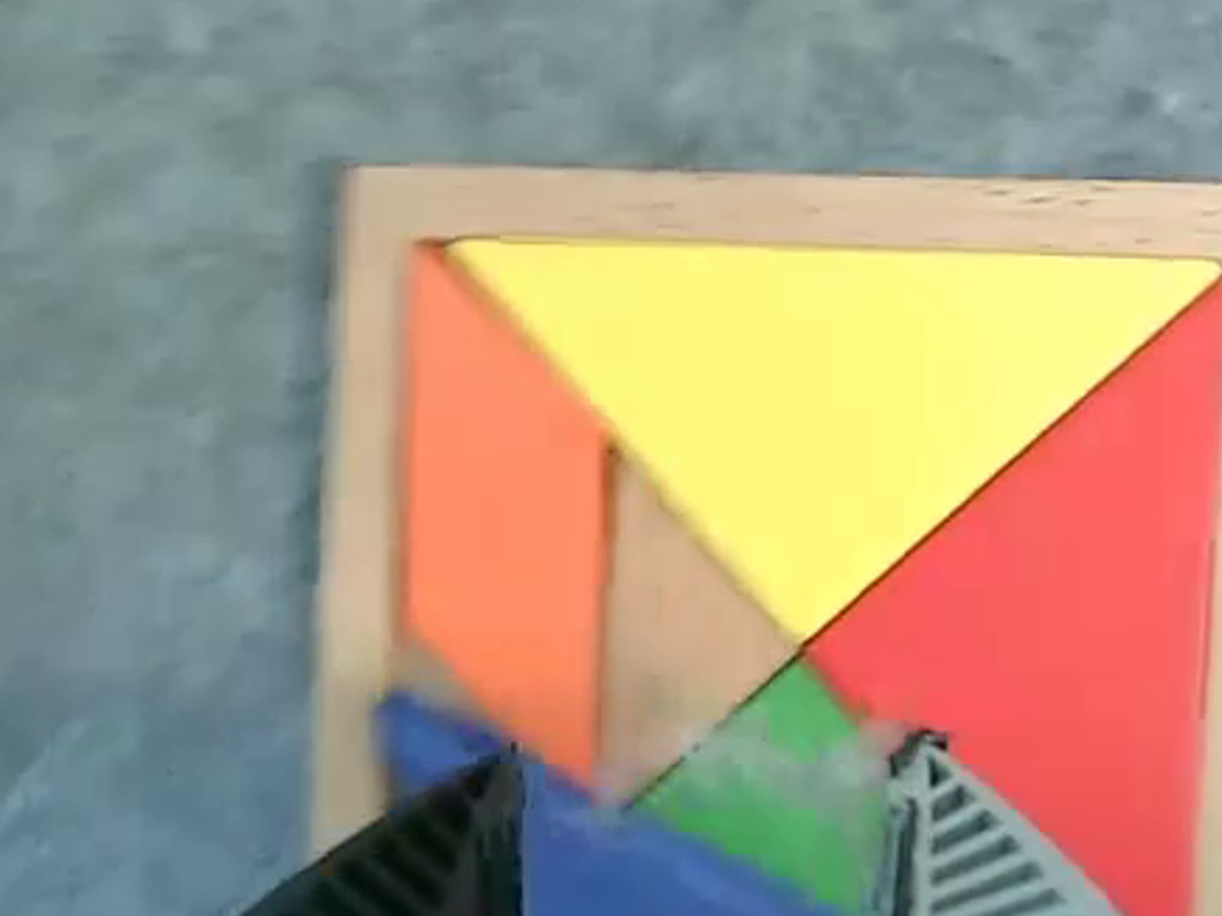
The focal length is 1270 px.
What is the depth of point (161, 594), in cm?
17.8
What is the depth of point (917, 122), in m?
0.166
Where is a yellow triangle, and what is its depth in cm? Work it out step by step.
Location: (818, 400)
Edges: (823, 623), (835, 252)
Size in pixels = sqrt((835 - 823)^2 + (623 - 252)^2) = 371 px
Physical size: about 4.8 cm
Depth = focal length * physical size / size in pixels = 1270 * 4.8 / 371 = 16.4 cm
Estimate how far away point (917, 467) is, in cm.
16.0
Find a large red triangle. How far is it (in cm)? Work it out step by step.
Location: (1035, 633)
Edges: (855, 603), (1205, 626)
Size in pixels = sqrt((1205 - 855)^2 + (626 - 603)^2) = 351 px
Physical size: about 4.2 cm
Depth = focal length * physical size / size in pixels = 1270 * 4.2 / 351 = 15.2 cm
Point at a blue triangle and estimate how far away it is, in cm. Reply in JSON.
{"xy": [641, 914], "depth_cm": 16.3}
